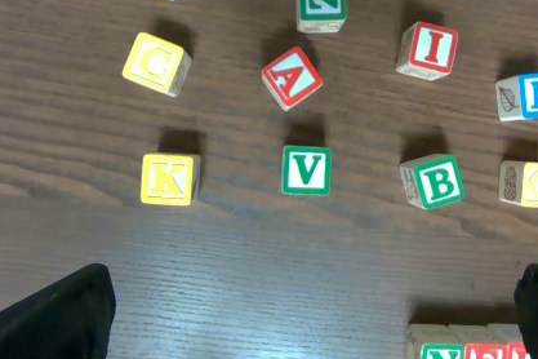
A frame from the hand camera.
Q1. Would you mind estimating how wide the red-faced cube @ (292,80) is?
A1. Around 0.031 metres, I'd say.

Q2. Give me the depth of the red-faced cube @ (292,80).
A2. About 0.264 metres.

